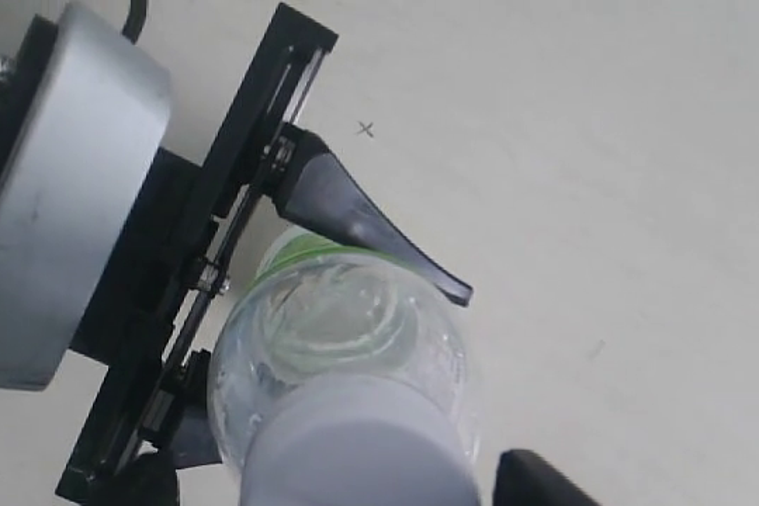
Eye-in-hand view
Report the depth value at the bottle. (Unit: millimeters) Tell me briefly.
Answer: Estimated at 108 millimeters.
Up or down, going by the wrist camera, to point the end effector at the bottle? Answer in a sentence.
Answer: I'd say up.
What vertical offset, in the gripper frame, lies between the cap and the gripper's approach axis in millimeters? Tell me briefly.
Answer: Looks like 10 millimeters up.
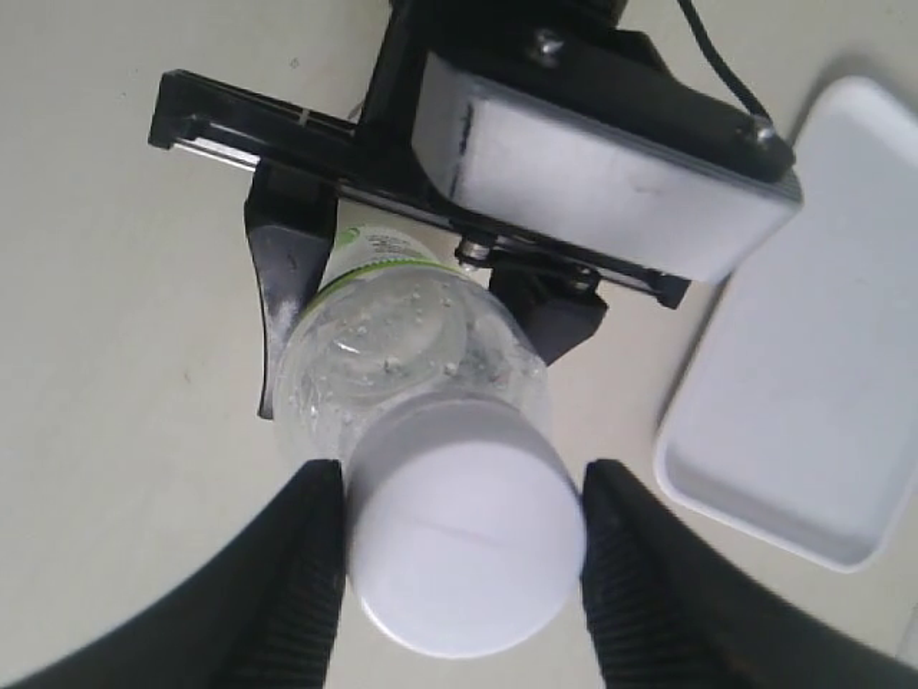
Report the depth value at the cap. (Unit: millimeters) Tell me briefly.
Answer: Estimated at 106 millimeters.
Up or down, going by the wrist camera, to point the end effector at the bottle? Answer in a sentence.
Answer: I'd say up.
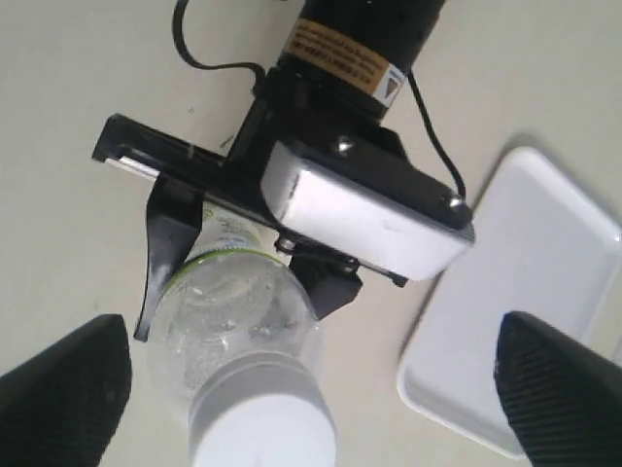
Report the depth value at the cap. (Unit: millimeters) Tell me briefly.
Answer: Estimated at 125 millimeters.
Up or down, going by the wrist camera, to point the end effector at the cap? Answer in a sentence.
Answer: I'd say down.
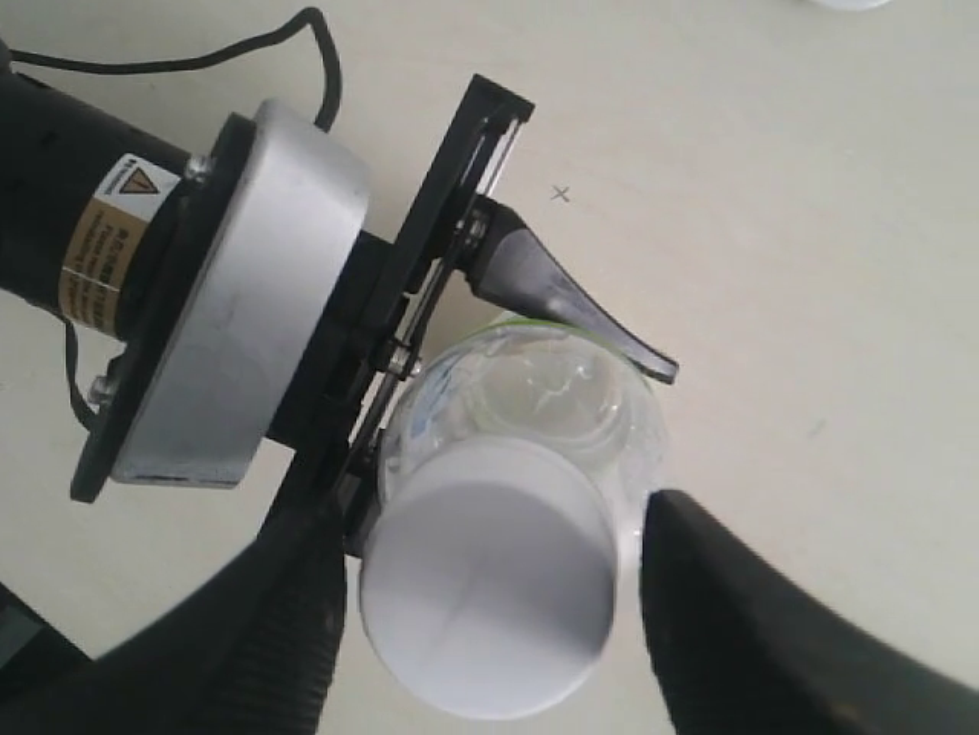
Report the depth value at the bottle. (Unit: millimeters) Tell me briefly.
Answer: Estimated at 121 millimeters.
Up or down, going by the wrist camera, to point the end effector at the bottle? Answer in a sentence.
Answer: I'd say up.
